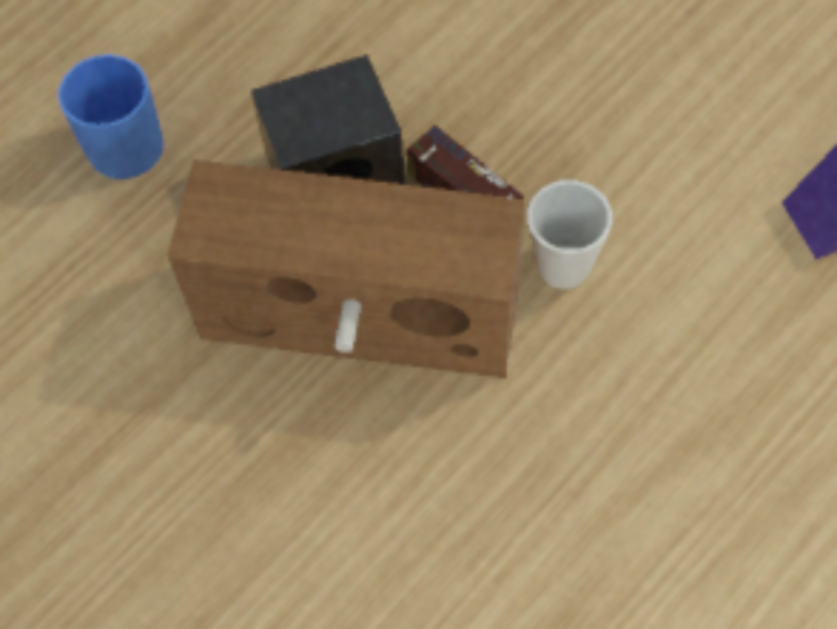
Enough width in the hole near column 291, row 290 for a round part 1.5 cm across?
yes
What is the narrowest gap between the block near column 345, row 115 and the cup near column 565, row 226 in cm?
8.0 cm
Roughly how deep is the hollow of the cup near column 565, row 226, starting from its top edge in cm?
5.1 cm
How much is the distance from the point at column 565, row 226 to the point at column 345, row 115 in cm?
13.6 cm
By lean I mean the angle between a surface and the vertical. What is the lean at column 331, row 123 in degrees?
90°
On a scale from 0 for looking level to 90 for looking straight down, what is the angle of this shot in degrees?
62°
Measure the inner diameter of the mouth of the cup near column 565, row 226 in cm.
4.1 cm
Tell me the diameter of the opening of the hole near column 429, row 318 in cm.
4.2 cm
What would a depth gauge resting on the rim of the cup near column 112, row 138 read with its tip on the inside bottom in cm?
4.9 cm
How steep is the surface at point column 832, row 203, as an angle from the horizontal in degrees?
61°
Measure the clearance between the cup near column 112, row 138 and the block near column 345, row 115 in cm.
5.9 cm
